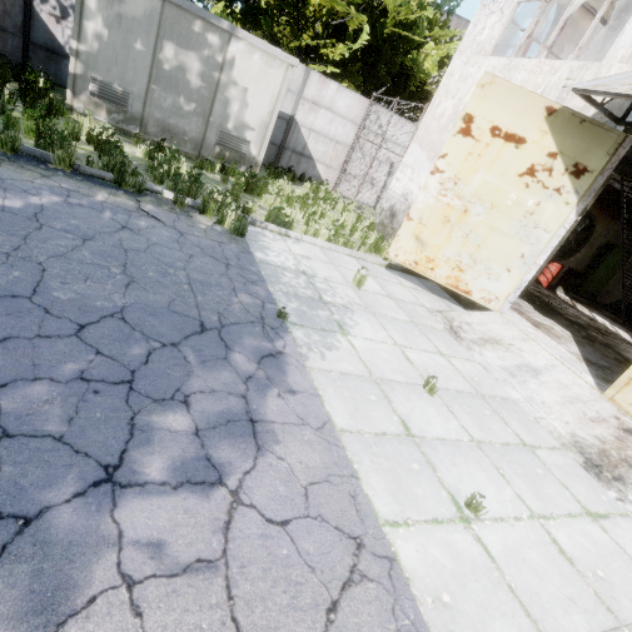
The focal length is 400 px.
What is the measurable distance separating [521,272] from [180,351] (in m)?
7.75

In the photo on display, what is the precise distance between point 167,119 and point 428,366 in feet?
33.5

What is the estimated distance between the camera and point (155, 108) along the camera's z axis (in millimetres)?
11374

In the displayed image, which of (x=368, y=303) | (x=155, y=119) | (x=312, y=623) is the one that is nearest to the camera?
(x=312, y=623)

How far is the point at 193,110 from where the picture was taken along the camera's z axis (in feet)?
38.4

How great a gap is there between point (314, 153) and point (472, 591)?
662 inches

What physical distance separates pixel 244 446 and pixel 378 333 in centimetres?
374

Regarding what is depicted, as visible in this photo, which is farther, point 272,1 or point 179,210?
point 272,1

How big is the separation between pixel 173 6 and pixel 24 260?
947 cm

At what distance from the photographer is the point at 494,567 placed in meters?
3.22

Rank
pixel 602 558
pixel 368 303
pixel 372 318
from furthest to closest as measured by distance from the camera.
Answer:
pixel 368 303
pixel 372 318
pixel 602 558

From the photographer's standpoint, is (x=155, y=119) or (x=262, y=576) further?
(x=155, y=119)

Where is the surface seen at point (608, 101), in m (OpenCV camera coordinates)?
(5.14, -3.72, 7.67)

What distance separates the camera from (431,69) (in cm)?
1941

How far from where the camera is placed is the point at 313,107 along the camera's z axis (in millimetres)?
16307

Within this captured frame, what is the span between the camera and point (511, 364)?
7438 millimetres

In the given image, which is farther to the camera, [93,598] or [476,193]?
[476,193]

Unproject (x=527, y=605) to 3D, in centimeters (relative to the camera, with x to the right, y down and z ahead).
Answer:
(164, 225, 303)

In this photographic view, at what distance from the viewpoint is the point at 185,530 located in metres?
2.40

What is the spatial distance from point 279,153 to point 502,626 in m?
16.7

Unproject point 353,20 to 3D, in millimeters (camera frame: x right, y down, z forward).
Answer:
(1267, -10279, 15024)

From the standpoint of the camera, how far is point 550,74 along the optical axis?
9.62 meters

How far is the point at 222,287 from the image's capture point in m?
5.60
